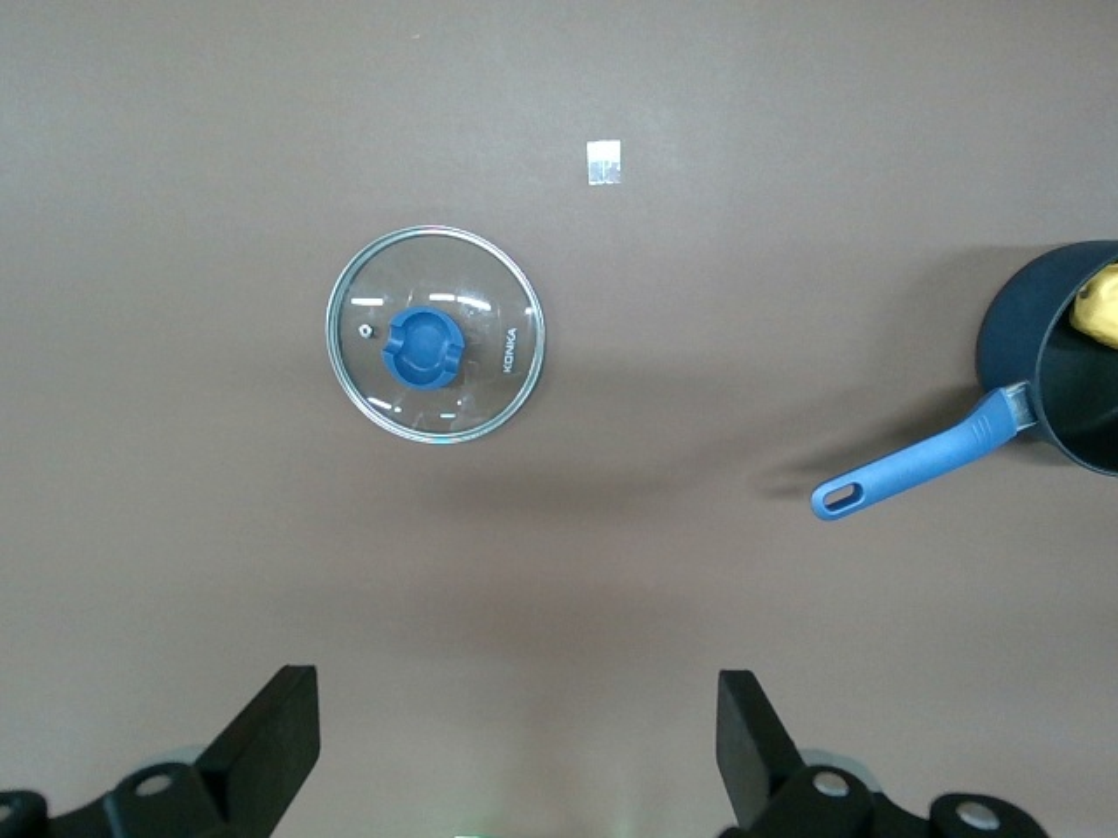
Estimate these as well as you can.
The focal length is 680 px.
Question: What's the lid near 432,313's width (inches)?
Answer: 6.7

